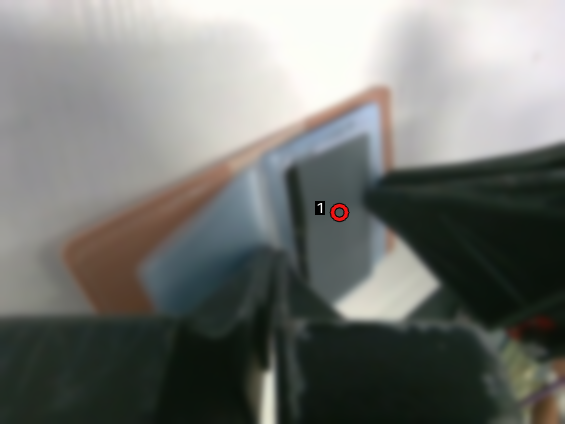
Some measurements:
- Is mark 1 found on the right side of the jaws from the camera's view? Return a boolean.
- True
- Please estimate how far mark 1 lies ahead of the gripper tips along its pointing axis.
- 2.4 cm.
